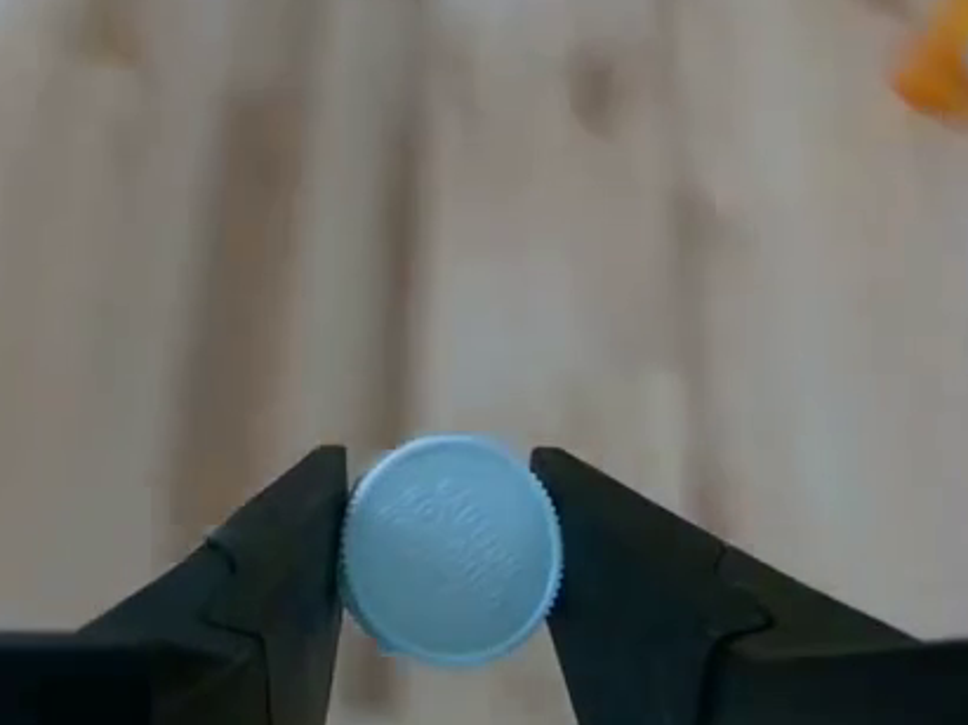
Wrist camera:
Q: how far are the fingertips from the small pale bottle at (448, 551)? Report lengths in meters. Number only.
0.022

